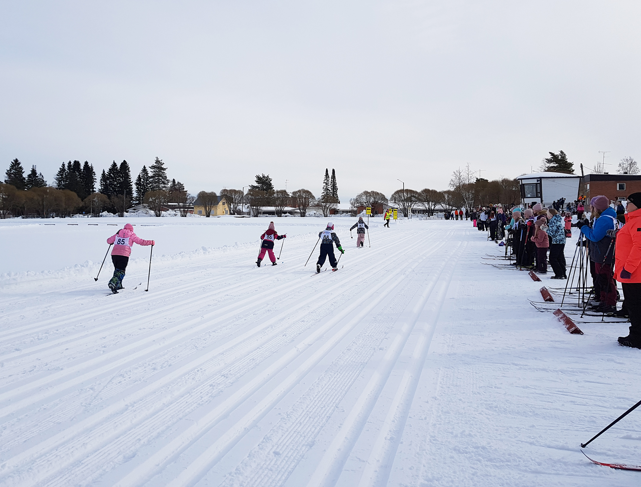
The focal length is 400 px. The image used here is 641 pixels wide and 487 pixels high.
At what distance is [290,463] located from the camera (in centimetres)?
283

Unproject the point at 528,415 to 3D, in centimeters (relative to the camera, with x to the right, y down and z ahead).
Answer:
(175, 145, 341)

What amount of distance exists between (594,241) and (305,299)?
16.6 ft

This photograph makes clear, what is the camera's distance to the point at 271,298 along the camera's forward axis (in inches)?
318

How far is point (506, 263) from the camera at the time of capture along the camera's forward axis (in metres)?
13.6

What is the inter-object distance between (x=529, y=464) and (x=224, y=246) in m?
17.9

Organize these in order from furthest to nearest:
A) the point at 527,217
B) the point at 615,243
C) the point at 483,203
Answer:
the point at 483,203 → the point at 527,217 → the point at 615,243

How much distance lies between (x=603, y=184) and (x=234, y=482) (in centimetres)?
6463

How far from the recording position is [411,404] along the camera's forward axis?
365 centimetres

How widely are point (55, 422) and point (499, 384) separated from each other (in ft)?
13.3

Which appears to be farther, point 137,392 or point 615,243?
point 615,243

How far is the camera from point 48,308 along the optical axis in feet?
23.9

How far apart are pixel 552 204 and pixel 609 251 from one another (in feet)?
148

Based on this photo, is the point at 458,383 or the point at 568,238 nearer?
the point at 458,383

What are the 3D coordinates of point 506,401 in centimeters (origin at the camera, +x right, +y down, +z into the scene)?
(169, 144, 368)

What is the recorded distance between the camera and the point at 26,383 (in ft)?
13.6

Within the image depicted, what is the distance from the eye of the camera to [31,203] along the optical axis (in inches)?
2849

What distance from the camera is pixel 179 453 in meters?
2.96

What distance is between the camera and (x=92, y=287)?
30.7ft

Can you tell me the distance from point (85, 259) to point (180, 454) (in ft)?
44.5

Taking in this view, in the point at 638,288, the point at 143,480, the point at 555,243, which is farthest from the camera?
the point at 555,243

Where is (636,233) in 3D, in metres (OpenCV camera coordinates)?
(3.85, -0.12, 4.92)
